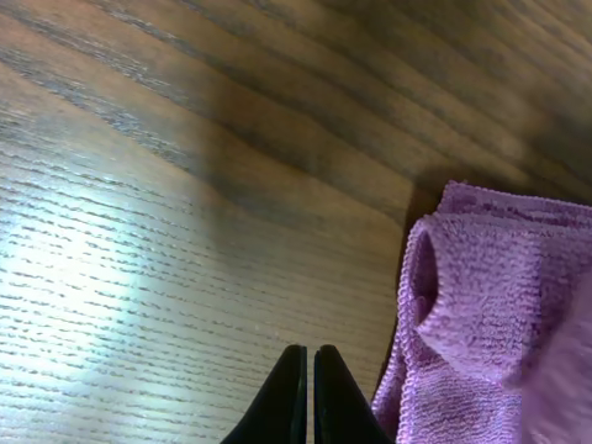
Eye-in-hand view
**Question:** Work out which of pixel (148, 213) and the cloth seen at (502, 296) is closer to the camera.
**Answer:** pixel (148, 213)

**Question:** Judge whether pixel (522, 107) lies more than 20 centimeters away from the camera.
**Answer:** no

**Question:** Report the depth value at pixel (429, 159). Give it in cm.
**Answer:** 14.4 centimeters

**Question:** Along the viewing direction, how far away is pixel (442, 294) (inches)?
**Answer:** 5.7 inches

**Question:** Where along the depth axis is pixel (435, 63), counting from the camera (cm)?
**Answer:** 13.4 centimeters

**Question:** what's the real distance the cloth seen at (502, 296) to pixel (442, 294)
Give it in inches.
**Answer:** 1.1 inches

